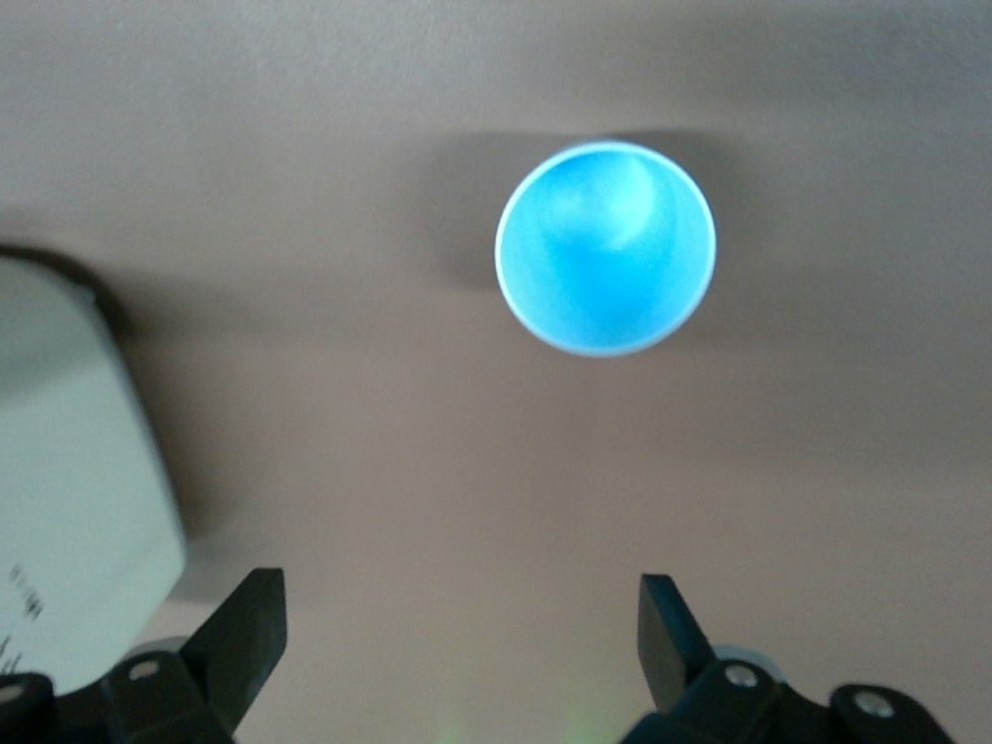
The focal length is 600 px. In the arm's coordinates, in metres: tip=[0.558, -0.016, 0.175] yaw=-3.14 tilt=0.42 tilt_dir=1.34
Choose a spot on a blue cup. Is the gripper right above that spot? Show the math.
Blue cup: at (608, 233)
Going straight down, the gripper lands at: (513, 335)
Error right in the picture ≈ 0.046 m
Error up in the picture ≈ 0.056 m
Picture right, in the arm's axes = (cos(yaw), sin(yaw)) = (cos(-3.14), sin(-3.14)) = (-1.000, -0.002)
Picture up, in the arm's axes = (-sin(yaw), cos(yaw)) = (0.002, -1.000)
Move = error right × picture right + error up × picture up = 0.046 × (-1.000, -0.002) + 0.056 × (0.002, -1.000) = (-0.046, -0.056) m
New position = tip + move = (0.558, -0.016) + (-0.046, -0.056) = (0.512, -0.072) m
Distance to move = √((-0.046)² + (-0.056)²) = 0.072 m
Lined up (within 0.02 m)? 0.072 ≥ 0.02, so no
